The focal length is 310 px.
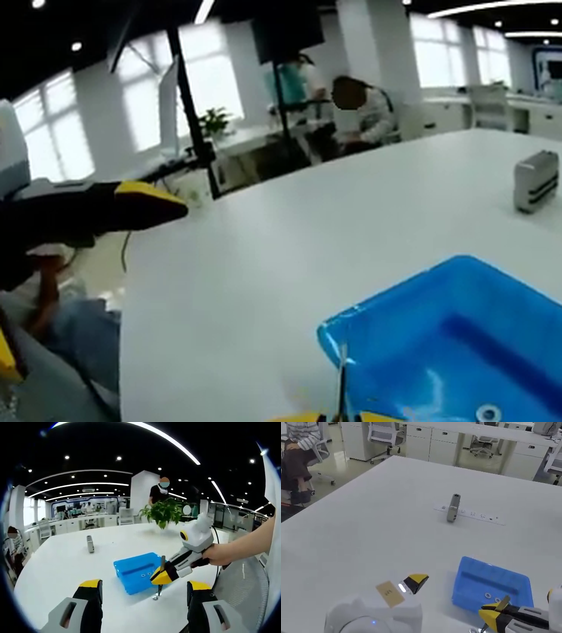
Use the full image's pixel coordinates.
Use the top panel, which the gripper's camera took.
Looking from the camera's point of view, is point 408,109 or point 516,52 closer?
point 408,109

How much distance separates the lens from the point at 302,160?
2.38m

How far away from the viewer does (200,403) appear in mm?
188

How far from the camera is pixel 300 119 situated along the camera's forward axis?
223.7 centimetres

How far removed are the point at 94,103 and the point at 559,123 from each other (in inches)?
197.26

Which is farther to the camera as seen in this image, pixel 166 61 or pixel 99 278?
pixel 166 61

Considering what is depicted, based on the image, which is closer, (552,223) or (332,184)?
(552,223)

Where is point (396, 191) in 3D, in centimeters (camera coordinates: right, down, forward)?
(18.7, -3.6, 48.7)

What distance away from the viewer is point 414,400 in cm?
14.5

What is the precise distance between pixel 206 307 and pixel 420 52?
539.5 centimetres

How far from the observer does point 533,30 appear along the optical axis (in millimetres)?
3877

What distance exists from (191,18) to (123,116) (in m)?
1.61

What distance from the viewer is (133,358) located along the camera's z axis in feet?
0.83

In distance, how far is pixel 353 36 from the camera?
372.7 centimetres

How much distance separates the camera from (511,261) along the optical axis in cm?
24.2

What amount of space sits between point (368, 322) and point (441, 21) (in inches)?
237.89

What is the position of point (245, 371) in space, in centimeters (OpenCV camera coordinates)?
(-3.0, 11.7, 20.9)

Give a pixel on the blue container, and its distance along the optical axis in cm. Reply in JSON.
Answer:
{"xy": [429, 344], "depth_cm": 18.0}
